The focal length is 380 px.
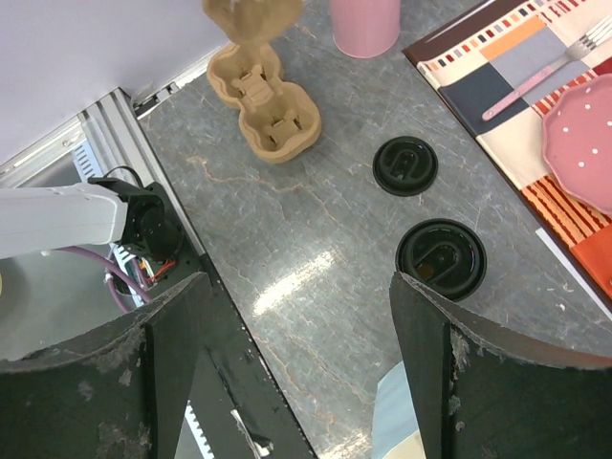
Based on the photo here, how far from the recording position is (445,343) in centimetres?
9.4

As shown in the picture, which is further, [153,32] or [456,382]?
[153,32]

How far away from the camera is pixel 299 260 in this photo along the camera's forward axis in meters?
0.53

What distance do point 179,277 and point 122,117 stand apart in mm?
318

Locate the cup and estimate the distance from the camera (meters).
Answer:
[365, 24], 0.525 meters

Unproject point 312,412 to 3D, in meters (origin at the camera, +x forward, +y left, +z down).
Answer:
(0.472, -0.010, 0.231)

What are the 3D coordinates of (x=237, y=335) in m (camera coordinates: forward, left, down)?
(0.513, 0.091, 0.144)

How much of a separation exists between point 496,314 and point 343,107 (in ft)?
1.18

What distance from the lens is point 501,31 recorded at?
0.56 m

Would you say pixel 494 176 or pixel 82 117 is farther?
pixel 82 117

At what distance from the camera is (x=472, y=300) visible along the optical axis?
470mm

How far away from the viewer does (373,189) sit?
1.744 feet

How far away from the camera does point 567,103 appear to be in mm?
496

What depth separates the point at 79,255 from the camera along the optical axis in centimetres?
59.4

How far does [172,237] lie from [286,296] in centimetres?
17.7

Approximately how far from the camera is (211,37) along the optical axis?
689 millimetres

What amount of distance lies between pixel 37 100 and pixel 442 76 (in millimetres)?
651

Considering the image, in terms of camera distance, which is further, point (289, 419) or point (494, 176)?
point (494, 176)
